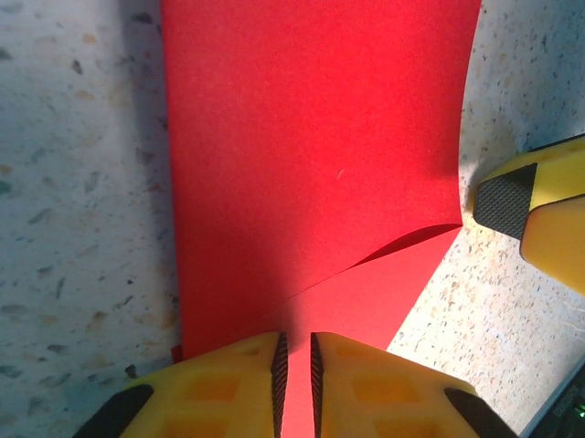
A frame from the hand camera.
move needed by the fingertips to reach the part-folded paper at (311, 137), gripper frame Answer: right by 0.3 centimetres, up by 5.3 centimetres, forward by 1.3 centimetres
